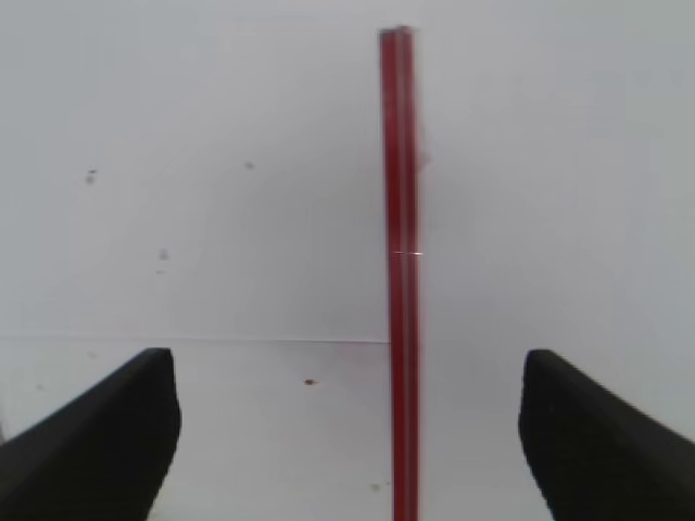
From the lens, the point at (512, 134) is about 17.5 centimetres away.
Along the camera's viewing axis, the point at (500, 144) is 17.7 centimetres out.
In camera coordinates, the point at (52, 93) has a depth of 17.2 centimetres.
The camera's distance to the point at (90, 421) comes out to 8.5 centimetres.
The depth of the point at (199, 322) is 19.7 centimetres.
